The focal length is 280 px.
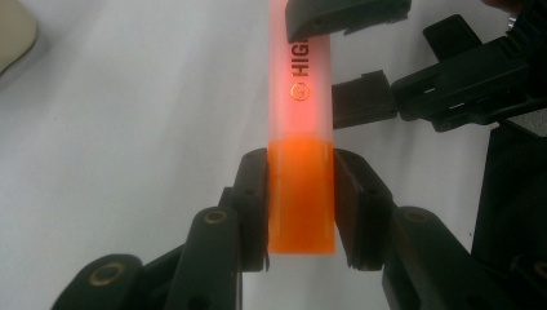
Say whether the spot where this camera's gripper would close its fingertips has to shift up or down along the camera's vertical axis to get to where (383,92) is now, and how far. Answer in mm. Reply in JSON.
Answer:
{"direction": "up", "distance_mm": 35}

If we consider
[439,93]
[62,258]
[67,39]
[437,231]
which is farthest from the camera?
[67,39]

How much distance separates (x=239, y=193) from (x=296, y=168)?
1.9 cm

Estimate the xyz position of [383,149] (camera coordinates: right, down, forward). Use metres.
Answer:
(0.074, -0.004, 0.185)

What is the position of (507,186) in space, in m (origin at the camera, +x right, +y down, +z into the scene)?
(0.161, 0.022, 0.190)

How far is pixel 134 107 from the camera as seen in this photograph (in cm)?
17.4

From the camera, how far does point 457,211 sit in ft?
0.594

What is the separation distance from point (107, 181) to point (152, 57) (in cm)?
8.4

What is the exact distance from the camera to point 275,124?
85 mm

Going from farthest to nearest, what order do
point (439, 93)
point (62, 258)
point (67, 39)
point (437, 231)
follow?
point (67, 39) → point (62, 258) → point (439, 93) → point (437, 231)

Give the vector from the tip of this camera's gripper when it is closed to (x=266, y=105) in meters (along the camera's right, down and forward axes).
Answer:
(-0.015, -0.039, 0.071)

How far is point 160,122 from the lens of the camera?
0.570ft

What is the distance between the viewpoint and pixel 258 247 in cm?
7.1

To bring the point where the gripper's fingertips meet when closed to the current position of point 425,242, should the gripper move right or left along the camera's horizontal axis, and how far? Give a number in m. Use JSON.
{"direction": "right", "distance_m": 0.022}

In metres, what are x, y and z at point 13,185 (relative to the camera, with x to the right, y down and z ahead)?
(-0.146, 0.017, 0.157)

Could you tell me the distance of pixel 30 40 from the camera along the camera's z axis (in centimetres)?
16.8

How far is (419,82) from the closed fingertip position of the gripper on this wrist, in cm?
7.1

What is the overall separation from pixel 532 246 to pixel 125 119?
27.2cm

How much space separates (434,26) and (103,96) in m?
0.206

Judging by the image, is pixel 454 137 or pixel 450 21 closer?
pixel 450 21

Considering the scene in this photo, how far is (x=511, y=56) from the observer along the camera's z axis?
115mm

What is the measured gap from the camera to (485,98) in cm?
12.4

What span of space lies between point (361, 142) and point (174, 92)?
0.126 m

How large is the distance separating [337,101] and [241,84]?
0.075 meters

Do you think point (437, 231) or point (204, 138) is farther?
point (204, 138)

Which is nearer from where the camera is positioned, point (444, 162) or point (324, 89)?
point (324, 89)

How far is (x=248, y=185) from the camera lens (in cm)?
7.5
